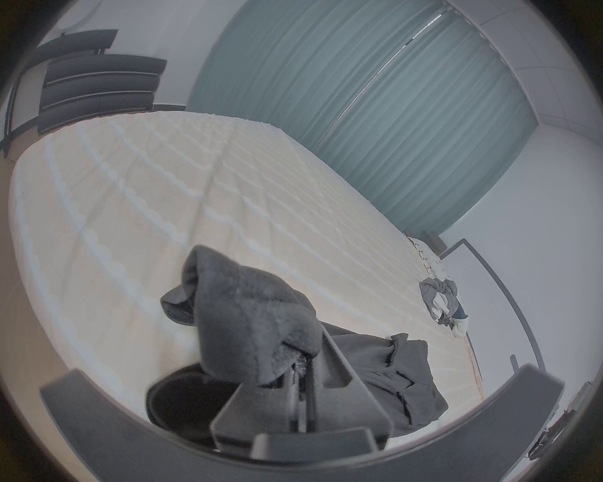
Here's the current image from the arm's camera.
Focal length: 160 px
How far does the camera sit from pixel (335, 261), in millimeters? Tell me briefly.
Depth: 345mm.
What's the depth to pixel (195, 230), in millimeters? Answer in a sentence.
It's roughly 185mm from the lens.
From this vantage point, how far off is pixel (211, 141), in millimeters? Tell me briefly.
Around 349mm.
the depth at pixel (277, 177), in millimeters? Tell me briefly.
Looks like 447mm.
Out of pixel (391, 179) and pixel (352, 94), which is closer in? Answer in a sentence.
Pixel (352, 94) is closer to the camera.
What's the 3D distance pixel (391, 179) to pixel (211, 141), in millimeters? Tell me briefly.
Roughly 1596mm.
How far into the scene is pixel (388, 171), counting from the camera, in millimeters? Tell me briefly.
Close to 1397mm.
